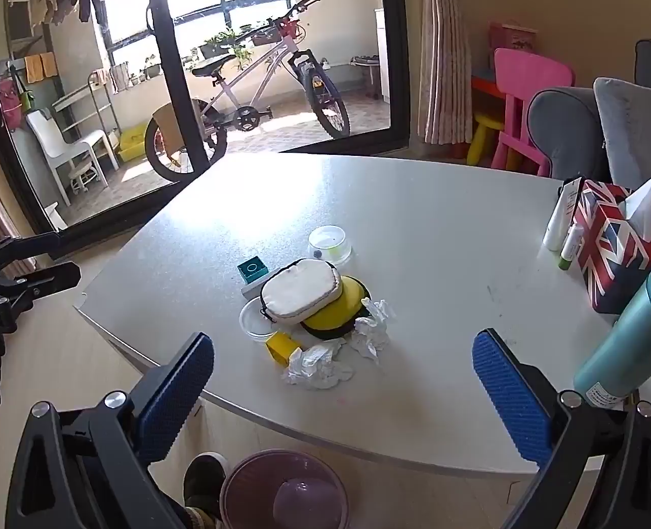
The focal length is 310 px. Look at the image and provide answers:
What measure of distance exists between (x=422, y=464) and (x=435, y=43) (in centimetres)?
146.7

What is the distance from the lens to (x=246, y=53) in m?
2.226

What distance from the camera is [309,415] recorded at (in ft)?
0.885

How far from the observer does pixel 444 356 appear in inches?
11.46

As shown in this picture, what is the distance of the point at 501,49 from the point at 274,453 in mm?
1407

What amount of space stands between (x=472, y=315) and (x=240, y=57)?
9.246ft

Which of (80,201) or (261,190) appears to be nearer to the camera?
(261,190)

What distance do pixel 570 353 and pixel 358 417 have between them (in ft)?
0.788

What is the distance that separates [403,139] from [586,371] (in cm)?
164.2

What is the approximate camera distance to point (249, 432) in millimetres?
680

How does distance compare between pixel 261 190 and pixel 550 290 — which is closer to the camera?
pixel 550 290

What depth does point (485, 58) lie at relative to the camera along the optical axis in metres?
1.211

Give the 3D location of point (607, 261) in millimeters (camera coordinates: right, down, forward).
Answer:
(329, 2, 254)

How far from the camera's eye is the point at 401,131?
159.3 centimetres

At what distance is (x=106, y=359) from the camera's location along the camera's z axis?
0.878m

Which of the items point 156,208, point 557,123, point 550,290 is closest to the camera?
point 550,290

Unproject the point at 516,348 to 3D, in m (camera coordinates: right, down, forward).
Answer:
(0.200, 0.092, 0.277)

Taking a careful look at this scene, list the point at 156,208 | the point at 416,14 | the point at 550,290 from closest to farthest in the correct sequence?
1. the point at 550,290
2. the point at 416,14
3. the point at 156,208

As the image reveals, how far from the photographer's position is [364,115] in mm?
2128

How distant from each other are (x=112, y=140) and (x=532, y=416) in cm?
323.6

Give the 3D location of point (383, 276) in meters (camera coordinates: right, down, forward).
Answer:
(0.072, 0.015, 0.385)

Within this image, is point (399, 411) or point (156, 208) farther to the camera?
point (156, 208)

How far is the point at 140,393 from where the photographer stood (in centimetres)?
7.5
